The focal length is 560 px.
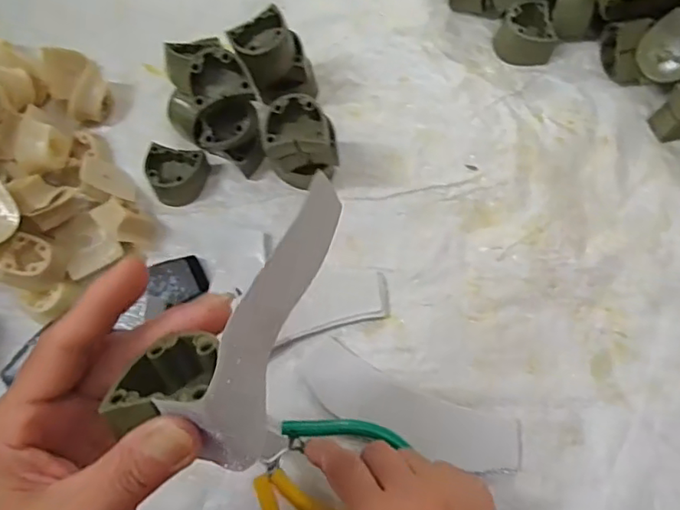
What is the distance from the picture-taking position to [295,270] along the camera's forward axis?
0.838 ft

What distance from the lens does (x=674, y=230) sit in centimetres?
41.5

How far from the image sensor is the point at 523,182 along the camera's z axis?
438 mm

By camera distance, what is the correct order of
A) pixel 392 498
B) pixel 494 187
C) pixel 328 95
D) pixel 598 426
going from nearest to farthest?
pixel 392 498
pixel 598 426
pixel 494 187
pixel 328 95

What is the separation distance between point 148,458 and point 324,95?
0.362 m

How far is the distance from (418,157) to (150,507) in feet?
1.064

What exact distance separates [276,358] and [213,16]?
1.066ft

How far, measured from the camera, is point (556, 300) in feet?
1.352

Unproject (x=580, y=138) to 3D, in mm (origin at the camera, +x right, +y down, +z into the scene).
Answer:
(194, -94, 454)

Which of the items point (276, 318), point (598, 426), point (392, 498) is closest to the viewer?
point (276, 318)

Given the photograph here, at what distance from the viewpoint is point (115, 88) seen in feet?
1.601

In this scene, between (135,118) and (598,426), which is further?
(135,118)

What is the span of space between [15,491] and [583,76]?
0.487 meters

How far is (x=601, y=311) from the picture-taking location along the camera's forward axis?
40.8 cm

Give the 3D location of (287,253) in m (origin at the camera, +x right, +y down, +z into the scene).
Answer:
(-0.023, -0.001, 0.245)

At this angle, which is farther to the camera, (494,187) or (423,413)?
(494,187)

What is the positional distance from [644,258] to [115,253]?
1.300 ft

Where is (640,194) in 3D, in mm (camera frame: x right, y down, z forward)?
(231, -46, 431)

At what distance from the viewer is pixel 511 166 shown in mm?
443

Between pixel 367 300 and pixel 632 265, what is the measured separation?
0.196 meters

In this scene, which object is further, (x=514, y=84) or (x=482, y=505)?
(x=514, y=84)

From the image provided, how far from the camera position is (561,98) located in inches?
18.55

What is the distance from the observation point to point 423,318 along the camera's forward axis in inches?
16.26
